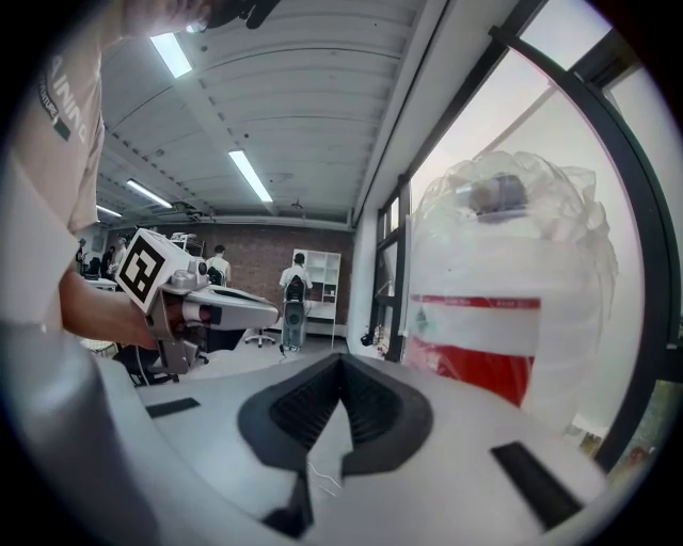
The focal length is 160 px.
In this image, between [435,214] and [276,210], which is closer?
[435,214]

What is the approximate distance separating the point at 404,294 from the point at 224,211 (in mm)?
4662

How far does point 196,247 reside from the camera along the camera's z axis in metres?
3.37

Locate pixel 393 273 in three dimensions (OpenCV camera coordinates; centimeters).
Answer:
(71.7, 0.4, 226.5)

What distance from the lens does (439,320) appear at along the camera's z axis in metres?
0.13

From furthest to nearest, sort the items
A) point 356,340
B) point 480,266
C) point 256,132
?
point 356,340 > point 256,132 > point 480,266

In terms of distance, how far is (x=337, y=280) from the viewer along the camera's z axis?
11.586 feet

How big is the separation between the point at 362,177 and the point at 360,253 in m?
1.26

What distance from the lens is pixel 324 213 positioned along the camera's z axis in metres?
3.68

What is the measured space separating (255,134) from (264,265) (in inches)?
104.88

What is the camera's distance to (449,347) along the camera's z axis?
11.8cm

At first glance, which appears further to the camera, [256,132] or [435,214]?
[256,132]

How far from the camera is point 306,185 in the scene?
8.625ft

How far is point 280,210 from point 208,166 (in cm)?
187.0

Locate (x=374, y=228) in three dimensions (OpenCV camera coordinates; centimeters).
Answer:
(53.0, -77.6, 271.7)

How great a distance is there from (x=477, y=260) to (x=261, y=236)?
4.13 m

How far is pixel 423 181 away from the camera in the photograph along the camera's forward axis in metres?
1.44

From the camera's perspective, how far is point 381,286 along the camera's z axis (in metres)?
2.53

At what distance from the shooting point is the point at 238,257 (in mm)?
3500

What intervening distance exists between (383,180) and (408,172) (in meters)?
0.36

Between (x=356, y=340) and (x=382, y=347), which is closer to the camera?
(x=382, y=347)

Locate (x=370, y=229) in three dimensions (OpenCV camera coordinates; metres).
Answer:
(0.472, -0.753, 2.711)

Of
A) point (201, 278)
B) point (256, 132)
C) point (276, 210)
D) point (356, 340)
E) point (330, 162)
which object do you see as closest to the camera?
point (201, 278)
